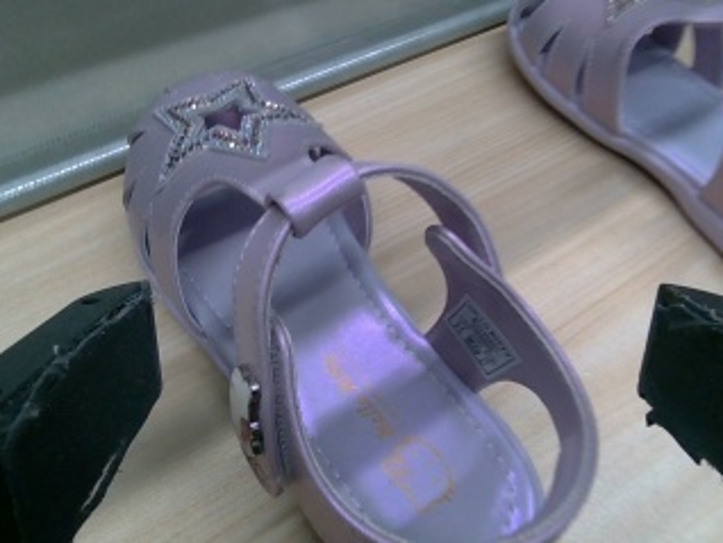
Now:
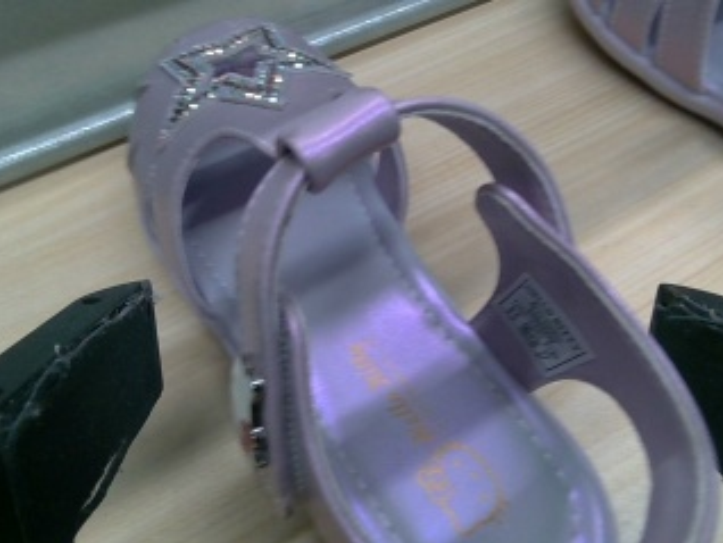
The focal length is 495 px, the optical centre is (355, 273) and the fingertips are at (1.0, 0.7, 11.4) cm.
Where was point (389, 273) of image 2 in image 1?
[357, 294]
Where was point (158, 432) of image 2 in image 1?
[154, 437]
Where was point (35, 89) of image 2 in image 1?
[29, 126]
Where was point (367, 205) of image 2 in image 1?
[336, 234]
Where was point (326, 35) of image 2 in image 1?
[298, 79]
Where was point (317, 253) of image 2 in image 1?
[294, 278]
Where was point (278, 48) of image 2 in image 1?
[259, 102]
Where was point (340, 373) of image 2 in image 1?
[316, 381]
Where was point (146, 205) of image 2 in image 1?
[143, 238]
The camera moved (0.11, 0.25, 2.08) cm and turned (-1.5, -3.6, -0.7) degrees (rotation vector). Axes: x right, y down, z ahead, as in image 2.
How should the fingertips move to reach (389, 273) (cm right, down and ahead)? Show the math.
Same point in image 1: (357, 294)
Lens distortion: small
Without the rotation = (357, 294) rotated by (1.5, 3.6, 0.7) degrees = (388, 281)
Disparity in y = 281 - 273 = 8 px, too small to triangulate
Depth ~ 12.7 cm
Right of the camera = (x - centre x) * depth / focal length = (389 - 355) * 12.7 / 495 = 0.9 cm
Down from the camera = (y - centre y) * depth / focal length = (273 - 273) * 12.7 / 495 = 0.0 cm
Offset = (right, down, depth) - fingertips = (0.9, 0.0, 12.7) - (1.0, 0.7, 11.4) = (-0.1, -0.7, 1.3) cm
Would closing now pinch that exact spot? no
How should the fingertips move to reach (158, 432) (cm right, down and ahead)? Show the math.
Same point in image 1: (154, 437)
Lens distortion: small
Without the rotation = (154, 437) rotated by (1.5, 3.6, 0.7) degrees = (189, 417)
Disparity in x = 189 - 158 = 31 px
Pixels from centre = 189 - 355 = -166 px
Depth = (focal length * move right - pixels from centre * move ahead) / disparity = (495 * 0.11 - (-166) * 2.08) / 31 = (54.45 - (-345.28)) / 31 = 399.73 / 31 = 12.9 cm
Right of the camera = (x - centre x) * depth / focal length = (158 - 355) * 12.9 / 495 = -5.1 cm
Down from the camera = (y - centre y) * depth / focal length = (432 - 273) * 12.9 / 495 = 4.1 cm
Offset = (right, down, depth) - fingertips = (-5.1, 4.1, 12.9) - (1.0, 0.7, 11.4) = (-6.1, 3.4, 1.5) cm
Would closing now pinch that exact spot? no
